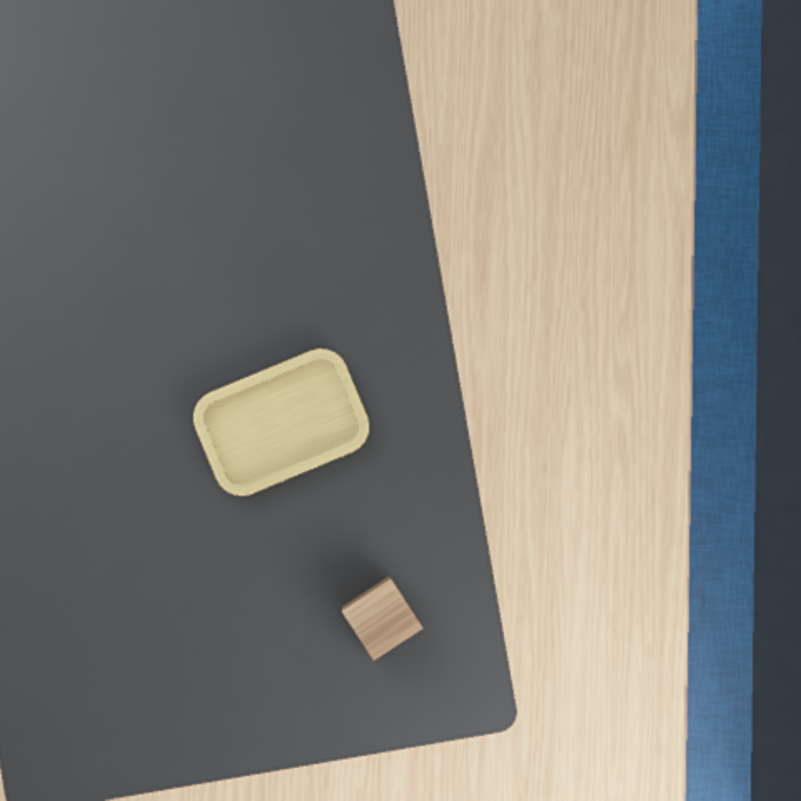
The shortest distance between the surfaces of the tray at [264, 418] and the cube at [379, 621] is 8.2 centimeters.
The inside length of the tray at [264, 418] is 9.0 centimeters.
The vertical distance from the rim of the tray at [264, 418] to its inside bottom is 0.8 centimeters.
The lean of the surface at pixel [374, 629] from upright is 90 deg.
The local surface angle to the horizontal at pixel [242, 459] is 0 deg.
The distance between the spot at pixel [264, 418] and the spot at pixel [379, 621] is 14.9 centimeters.
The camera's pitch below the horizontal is 87 deg.
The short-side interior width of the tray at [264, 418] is 5.6 centimeters.
